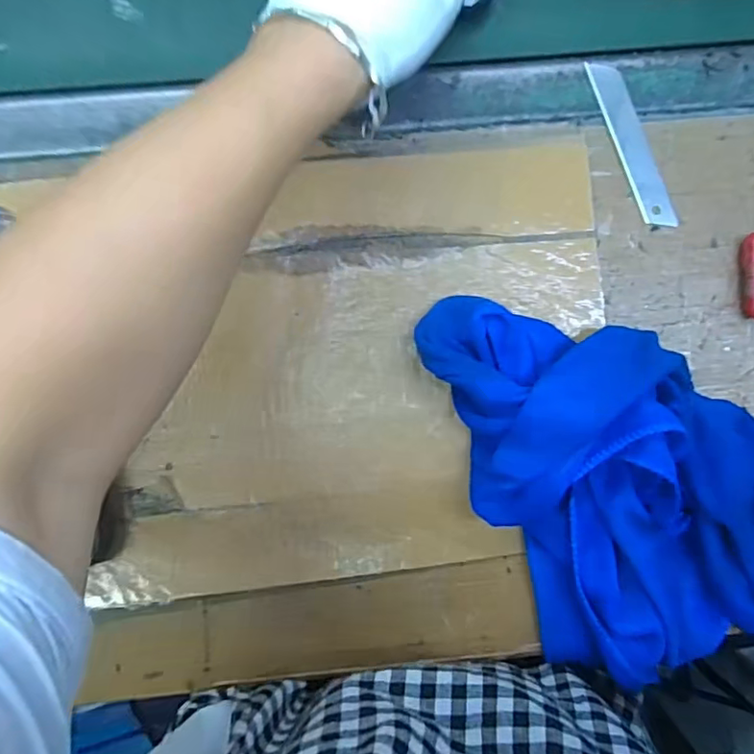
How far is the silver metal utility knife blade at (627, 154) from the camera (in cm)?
33.3
